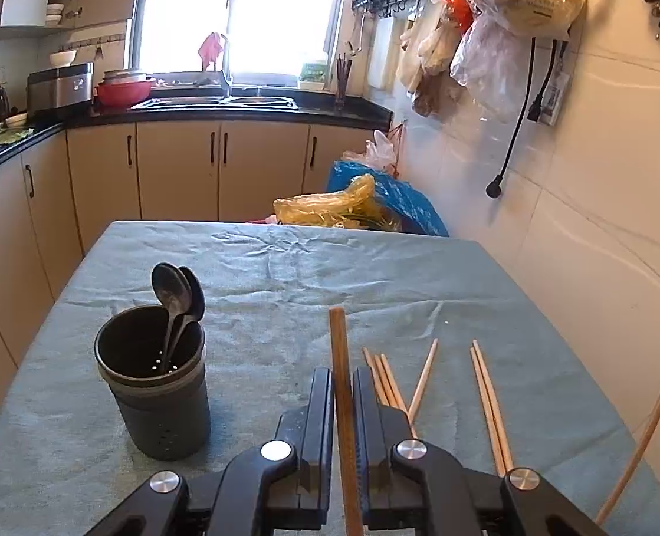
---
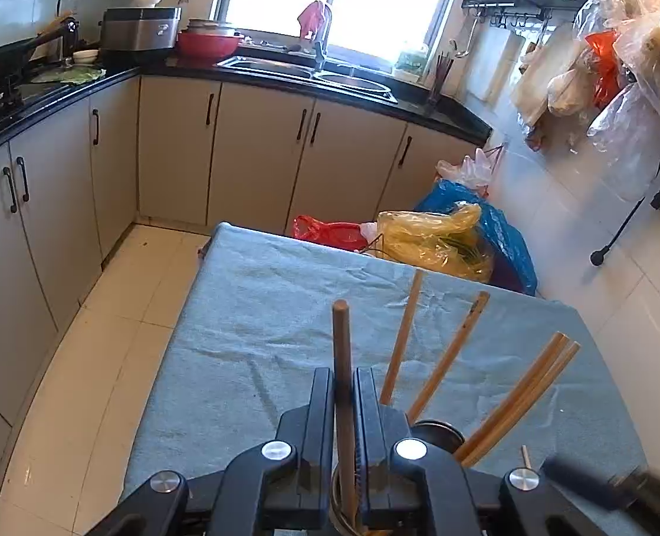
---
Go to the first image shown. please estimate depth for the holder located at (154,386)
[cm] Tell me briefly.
20.3 centimeters from the camera.
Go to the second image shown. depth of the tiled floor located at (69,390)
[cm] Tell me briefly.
Roughly 89.7 centimeters.
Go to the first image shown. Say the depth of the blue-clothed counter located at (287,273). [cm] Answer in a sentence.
That's 50.7 centimeters.
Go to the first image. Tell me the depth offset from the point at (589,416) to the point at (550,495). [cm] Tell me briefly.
About -27.6 centimeters.
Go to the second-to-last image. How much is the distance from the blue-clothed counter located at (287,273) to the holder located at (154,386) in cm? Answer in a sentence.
The distance is about 31.6 centimeters.
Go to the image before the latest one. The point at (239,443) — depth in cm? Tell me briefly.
Around 27.5 centimeters.
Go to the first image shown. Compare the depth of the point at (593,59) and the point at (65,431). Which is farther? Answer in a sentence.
The point at (593,59) is further away.
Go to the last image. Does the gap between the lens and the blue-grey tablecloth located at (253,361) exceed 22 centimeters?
yep
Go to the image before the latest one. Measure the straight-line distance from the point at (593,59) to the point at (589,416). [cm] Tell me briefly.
Around 60.5 centimeters.
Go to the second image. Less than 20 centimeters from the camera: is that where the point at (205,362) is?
nope
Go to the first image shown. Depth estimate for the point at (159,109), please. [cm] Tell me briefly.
128.0 centimeters.
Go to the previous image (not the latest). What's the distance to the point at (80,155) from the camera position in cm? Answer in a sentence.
That's 126.7 centimeters.
